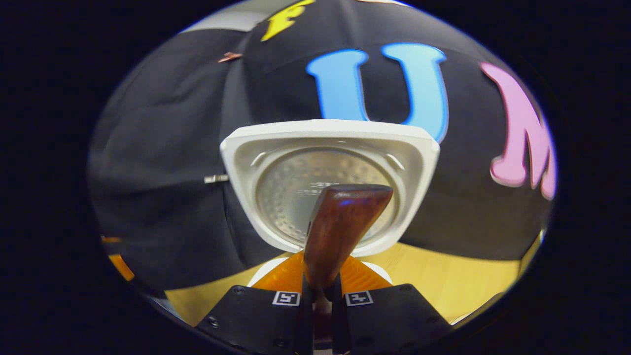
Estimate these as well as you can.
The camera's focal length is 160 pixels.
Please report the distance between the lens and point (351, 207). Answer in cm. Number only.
6.4
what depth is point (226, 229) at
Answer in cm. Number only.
57.1
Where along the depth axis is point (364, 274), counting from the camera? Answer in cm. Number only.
9.1
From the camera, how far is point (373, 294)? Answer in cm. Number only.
6.1
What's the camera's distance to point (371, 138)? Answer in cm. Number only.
12.3
